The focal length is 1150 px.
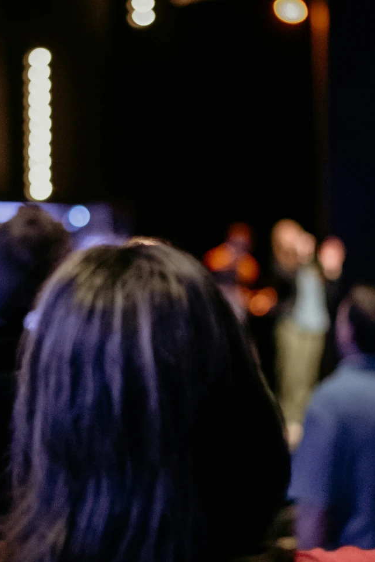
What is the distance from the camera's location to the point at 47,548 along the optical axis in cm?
95

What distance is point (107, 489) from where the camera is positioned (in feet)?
3.15

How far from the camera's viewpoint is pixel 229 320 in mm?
1021

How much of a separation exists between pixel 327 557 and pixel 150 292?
0.29 m

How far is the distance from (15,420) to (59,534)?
14 centimetres

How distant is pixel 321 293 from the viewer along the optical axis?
10.1 m

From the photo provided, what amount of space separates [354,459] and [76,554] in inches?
86.6

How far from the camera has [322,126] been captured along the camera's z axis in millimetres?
8771

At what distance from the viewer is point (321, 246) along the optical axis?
8894 mm

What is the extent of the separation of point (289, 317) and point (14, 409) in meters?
9.38

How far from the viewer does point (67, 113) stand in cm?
987

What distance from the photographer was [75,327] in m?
0.99

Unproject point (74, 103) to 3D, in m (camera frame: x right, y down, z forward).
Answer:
(-0.98, -1.53, 9.88)

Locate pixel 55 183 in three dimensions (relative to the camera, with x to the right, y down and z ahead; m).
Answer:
(-1.12, -0.83, 9.73)

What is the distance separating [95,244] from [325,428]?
2093 mm

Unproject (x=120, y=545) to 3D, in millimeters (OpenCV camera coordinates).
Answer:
(-56, 219, 952)

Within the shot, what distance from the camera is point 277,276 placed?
36.1ft

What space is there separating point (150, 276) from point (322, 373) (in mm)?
9123
